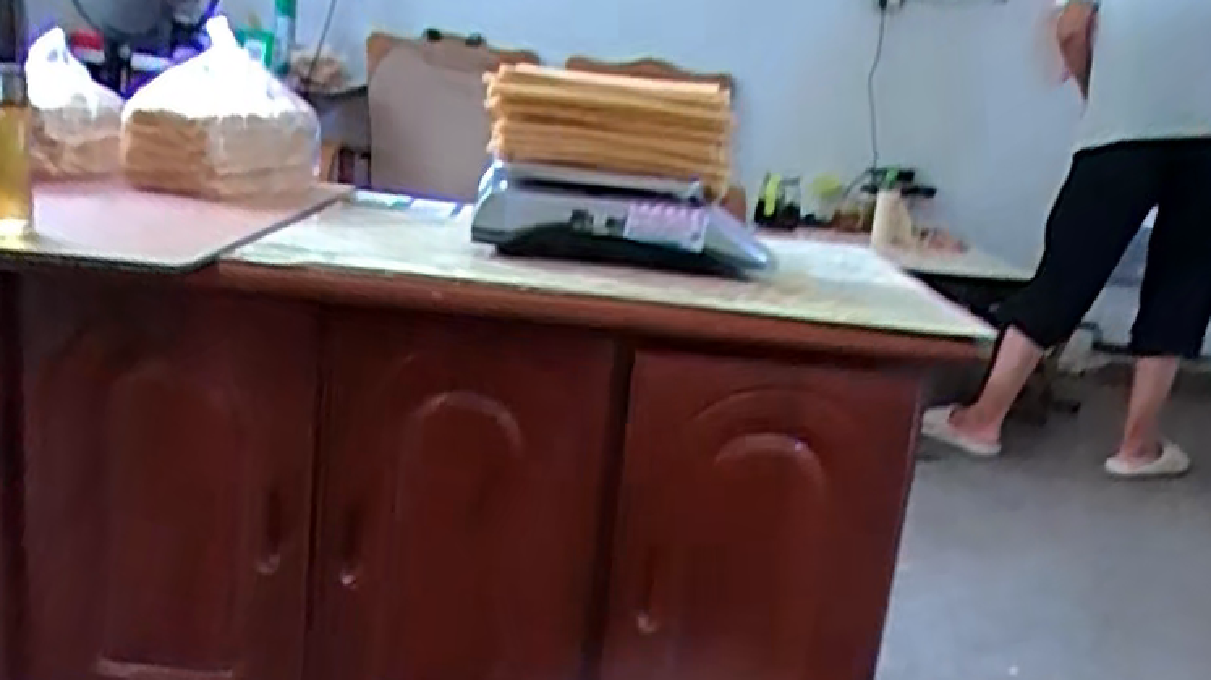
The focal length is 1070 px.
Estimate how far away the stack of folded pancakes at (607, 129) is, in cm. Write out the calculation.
Opposite edges: (487, 115), (731, 141)
Real size: about 29.7 cm
Apparent size = sqrt((731 - 487)^2 + (141 - 115)^2) = 245 px
Distance = focal length * real size / apparent size = 1070 * 29.7 / 245 = 129.7 cm
